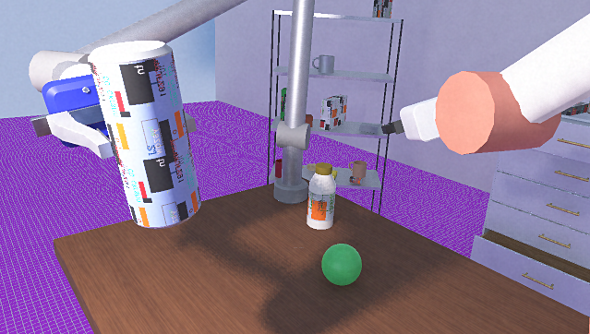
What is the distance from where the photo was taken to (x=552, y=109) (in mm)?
377

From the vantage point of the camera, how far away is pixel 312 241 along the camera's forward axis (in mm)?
691

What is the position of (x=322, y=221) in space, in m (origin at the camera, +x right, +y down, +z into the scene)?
(0.050, 0.097, 0.725)

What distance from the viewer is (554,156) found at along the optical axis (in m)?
1.714

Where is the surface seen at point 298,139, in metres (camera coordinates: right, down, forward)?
(0.008, -0.053, 0.778)

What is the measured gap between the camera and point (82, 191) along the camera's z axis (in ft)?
8.612

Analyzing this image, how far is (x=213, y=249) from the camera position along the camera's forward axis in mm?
656

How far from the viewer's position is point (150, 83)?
0.269m

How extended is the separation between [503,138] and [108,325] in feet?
1.592

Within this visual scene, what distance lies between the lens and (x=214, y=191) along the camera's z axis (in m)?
2.708

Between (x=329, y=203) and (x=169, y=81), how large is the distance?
18.73 inches

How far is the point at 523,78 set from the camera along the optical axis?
37.8cm

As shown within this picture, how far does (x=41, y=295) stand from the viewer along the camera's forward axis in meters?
1.697

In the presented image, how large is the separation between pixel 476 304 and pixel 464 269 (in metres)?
0.082

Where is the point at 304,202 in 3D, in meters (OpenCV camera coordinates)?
(0.020, 0.072, 0.833)
